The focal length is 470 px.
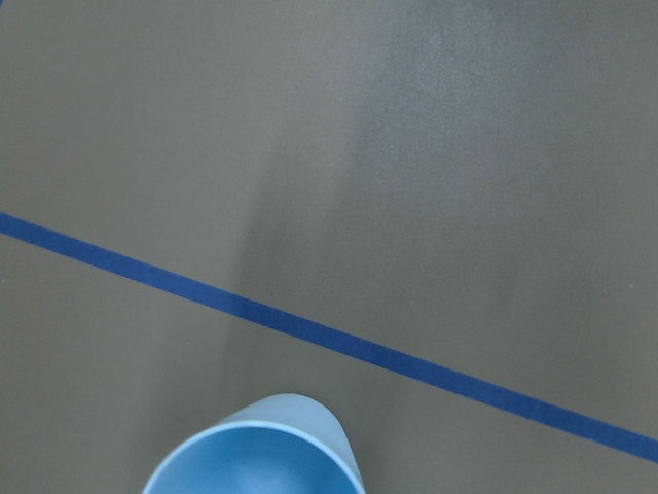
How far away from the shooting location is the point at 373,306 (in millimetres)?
228

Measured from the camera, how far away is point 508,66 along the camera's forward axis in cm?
23.0

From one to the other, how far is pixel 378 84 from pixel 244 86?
0.067 meters

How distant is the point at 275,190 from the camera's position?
0.766ft

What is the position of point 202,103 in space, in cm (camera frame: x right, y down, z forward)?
(-6.4, -7.1, 23.8)

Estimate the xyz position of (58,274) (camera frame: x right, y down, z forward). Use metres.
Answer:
(-0.136, 0.015, 0.237)

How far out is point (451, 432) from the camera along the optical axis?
223 millimetres

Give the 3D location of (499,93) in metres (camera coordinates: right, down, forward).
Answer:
(0.082, -0.074, 0.229)

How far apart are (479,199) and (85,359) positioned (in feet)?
0.683

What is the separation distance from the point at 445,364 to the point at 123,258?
16.5 cm

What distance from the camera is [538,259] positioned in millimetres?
224

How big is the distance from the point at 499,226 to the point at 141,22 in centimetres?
20.6

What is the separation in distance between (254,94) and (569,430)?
0.220 metres

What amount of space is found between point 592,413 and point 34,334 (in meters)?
0.272

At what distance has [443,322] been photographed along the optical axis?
0.225m

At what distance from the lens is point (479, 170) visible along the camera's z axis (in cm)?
22.8

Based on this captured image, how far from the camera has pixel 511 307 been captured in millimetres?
224

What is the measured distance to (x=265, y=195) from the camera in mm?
233

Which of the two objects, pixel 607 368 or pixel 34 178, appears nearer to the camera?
pixel 607 368
